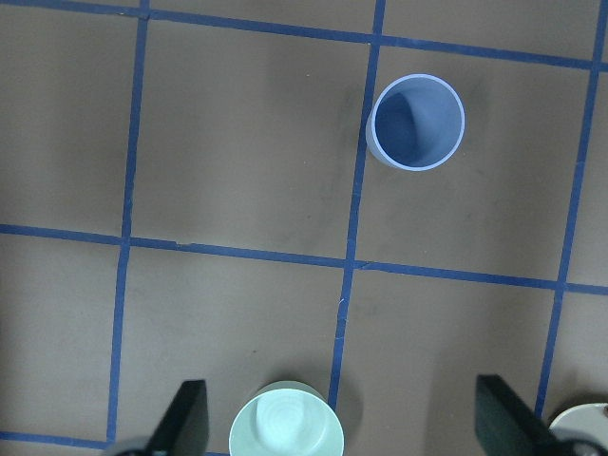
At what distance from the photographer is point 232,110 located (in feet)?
1.523

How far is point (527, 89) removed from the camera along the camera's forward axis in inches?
18.30

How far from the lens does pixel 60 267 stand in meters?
0.481

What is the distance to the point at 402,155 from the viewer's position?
469mm

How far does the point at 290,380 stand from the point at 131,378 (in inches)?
7.01

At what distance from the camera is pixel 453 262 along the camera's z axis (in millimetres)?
484

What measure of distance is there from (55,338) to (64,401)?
0.074 metres

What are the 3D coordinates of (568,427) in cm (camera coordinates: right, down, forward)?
(29.9, 22.8, 50.0)

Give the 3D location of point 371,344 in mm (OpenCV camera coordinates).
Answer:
(74, 130, 493)

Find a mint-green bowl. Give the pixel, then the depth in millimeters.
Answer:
(285,420), 503 millimeters

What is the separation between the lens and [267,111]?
1.524 ft

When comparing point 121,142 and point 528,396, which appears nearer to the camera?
point 121,142

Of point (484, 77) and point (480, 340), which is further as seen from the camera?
point (480, 340)

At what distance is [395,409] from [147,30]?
49.1 cm

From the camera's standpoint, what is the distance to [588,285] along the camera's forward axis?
48.8cm

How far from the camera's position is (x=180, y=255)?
48.1 cm

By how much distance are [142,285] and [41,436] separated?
0.216 metres
